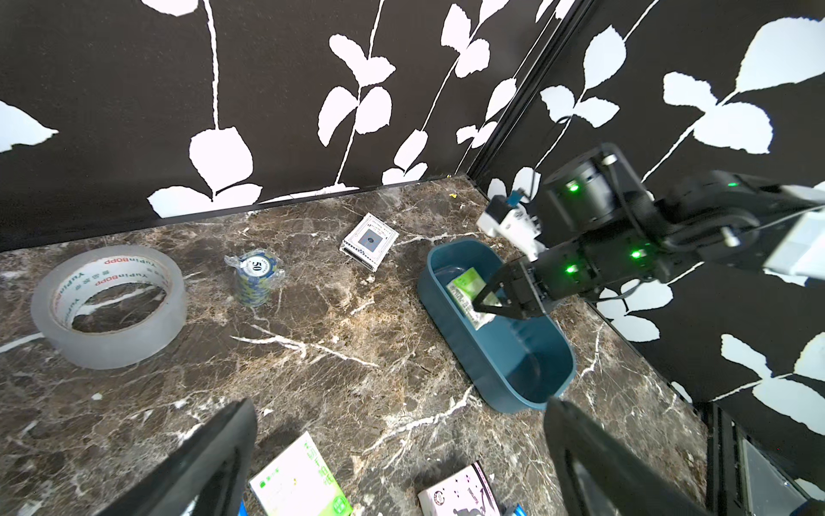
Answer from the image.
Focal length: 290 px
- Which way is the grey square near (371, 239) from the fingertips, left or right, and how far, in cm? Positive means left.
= 5.6
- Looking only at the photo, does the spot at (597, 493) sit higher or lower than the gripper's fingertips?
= lower
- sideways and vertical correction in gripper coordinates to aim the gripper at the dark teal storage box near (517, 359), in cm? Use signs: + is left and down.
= -18.0, 27.0
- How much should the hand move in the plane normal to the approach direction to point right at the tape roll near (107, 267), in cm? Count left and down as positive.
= 29.0, 5.3
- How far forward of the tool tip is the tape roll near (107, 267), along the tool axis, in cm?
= 18.2
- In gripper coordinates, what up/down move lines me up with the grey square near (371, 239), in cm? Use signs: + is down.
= 11.0
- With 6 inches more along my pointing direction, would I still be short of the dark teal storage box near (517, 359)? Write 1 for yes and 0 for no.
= 1
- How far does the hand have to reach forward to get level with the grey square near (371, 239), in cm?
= 36.7
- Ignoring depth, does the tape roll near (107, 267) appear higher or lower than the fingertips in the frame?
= higher
